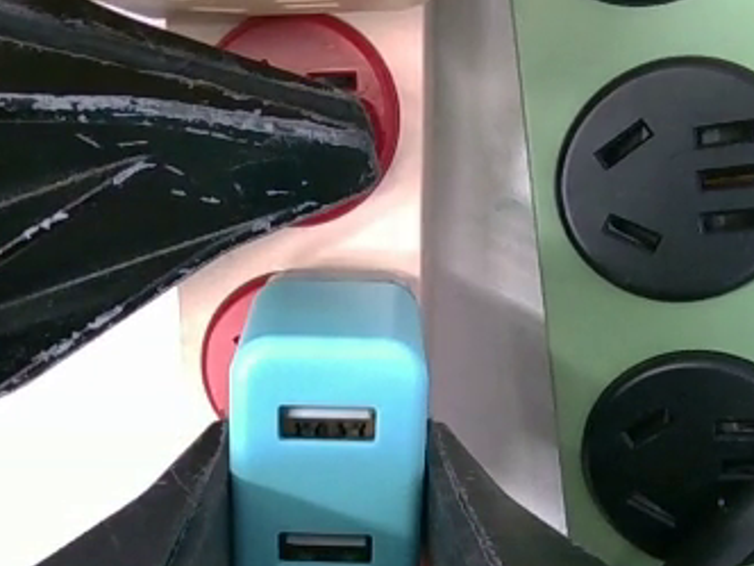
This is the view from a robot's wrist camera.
Does the left side of the frame lie nearer to the green power strip located at 684,119 than the right side does? Return JSON.
Answer:
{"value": "no"}
Taking the top-left corner as the origin, which would have the minimum y pixel coordinate, the teal USB charger plug located at 325,448 or the green power strip located at 684,119? Return JSON.
Answer:
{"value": "the green power strip"}
Would a block dropped immediately to the image-right of the teal USB charger plug located at 325,448 crowd the space between the teal USB charger plug located at 325,448 and the green power strip located at 684,119? Return JSON.
Answer:
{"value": "yes"}
